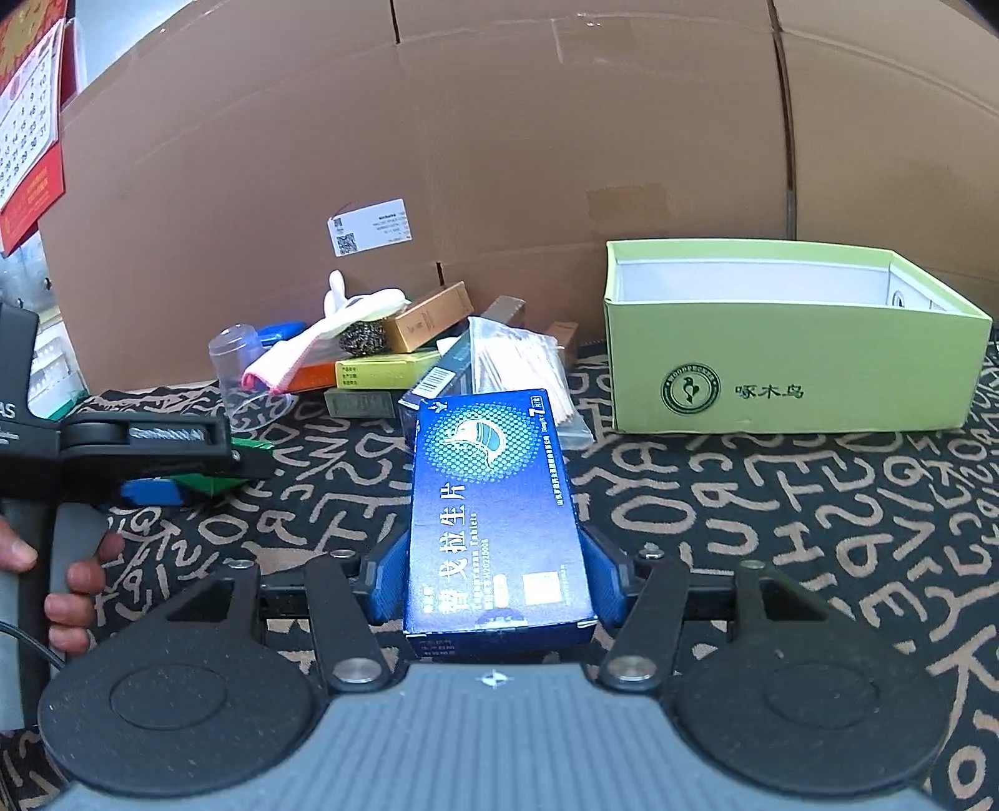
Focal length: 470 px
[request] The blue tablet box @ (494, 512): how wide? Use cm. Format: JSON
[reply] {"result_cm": 4.9}
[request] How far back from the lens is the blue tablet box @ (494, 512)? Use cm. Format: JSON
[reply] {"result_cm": 13.7}
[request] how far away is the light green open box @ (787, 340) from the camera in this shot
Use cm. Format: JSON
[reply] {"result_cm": 22.4}
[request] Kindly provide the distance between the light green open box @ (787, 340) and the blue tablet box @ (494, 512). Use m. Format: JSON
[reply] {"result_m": 0.203}
